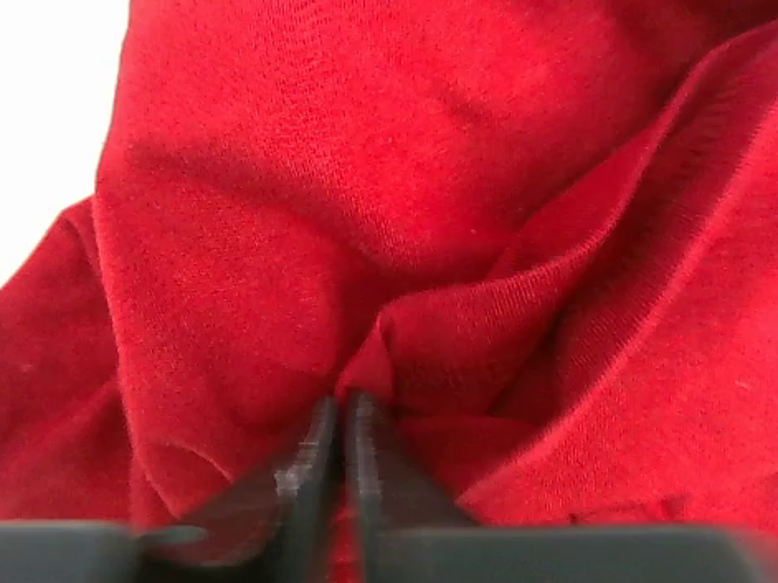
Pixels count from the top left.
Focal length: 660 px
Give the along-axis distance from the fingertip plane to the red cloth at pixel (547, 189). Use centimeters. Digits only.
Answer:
3.1
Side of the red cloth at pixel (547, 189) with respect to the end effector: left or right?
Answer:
right
